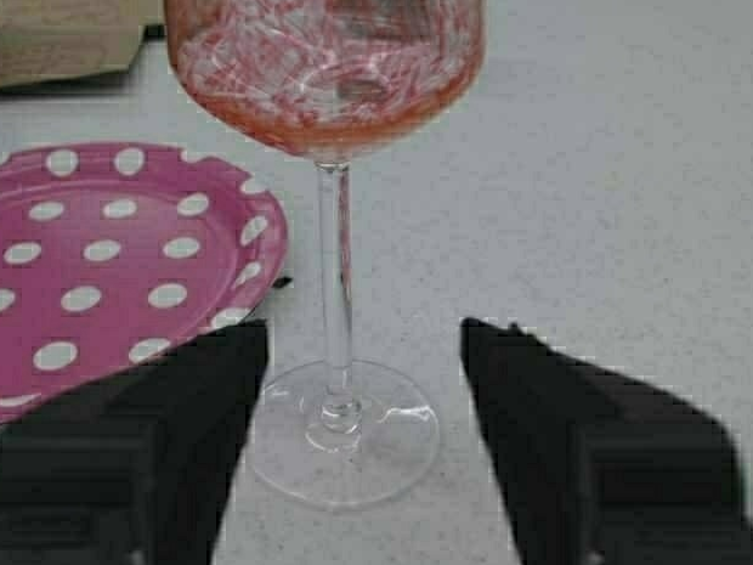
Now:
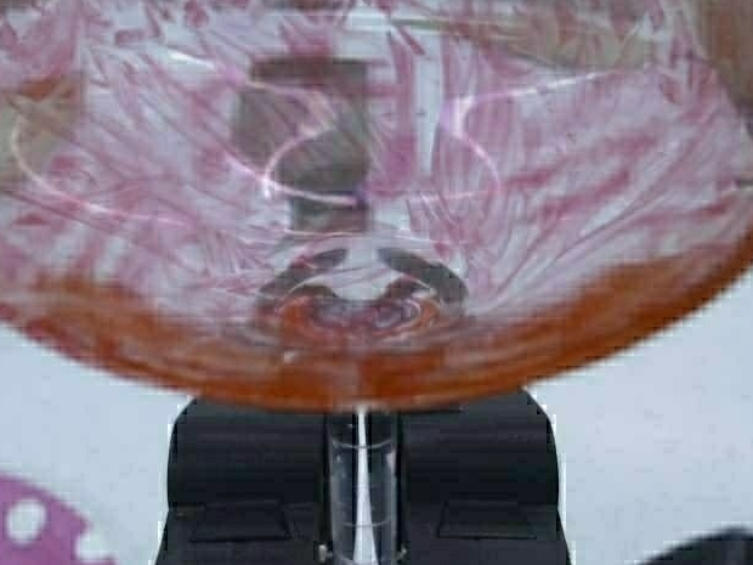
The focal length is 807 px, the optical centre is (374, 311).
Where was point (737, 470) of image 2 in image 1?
out of view
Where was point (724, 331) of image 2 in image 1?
out of view
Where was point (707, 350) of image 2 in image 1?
out of view
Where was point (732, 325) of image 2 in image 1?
out of view
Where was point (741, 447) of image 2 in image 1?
out of view
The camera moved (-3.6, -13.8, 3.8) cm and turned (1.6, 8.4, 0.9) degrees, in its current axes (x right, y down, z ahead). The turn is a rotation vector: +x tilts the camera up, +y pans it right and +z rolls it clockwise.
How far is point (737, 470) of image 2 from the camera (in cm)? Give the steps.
Same point in image 1: out of view, so can't triangulate
Depth by eye ≈ 39.3 cm
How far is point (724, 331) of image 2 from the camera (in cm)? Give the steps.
Same point in image 1: out of view, so can't triangulate
Depth by eye ≈ 49.2 cm
